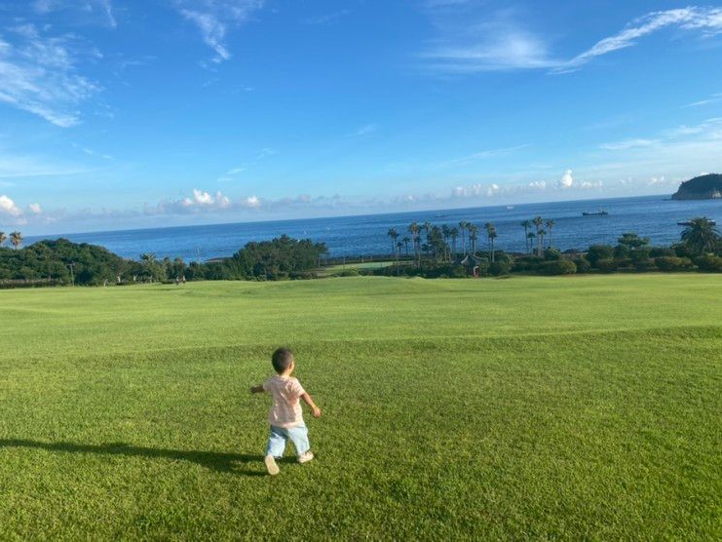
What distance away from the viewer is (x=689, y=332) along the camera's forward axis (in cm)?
1001

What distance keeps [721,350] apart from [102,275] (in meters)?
77.7

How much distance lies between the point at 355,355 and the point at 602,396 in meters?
4.21

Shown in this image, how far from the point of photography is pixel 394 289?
26468 mm

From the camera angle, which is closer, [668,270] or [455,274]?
[668,270]

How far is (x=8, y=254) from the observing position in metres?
74.8

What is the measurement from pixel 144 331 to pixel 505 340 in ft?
31.0

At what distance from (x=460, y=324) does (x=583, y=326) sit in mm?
2889

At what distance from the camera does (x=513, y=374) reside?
25.7 ft

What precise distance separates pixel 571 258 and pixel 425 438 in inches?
2454

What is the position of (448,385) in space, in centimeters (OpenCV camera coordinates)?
(125, 164, 734)

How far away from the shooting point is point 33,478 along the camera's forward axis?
482cm

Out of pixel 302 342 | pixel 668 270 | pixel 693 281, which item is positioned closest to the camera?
pixel 302 342

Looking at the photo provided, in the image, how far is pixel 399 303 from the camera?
19.8m

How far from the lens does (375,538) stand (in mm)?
3841

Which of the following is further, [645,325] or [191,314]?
[191,314]

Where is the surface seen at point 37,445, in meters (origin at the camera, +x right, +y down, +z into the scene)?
(-3.51, 1.89, 5.56)

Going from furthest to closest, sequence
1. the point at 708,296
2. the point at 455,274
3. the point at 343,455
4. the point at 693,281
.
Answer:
1. the point at 455,274
2. the point at 693,281
3. the point at 708,296
4. the point at 343,455

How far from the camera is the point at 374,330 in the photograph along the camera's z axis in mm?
12390

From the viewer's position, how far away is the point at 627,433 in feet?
18.0

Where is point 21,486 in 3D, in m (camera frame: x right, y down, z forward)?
(-3.08, 1.96, 4.66)

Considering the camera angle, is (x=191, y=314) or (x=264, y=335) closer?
(x=264, y=335)

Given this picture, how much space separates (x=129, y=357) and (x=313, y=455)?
234 inches
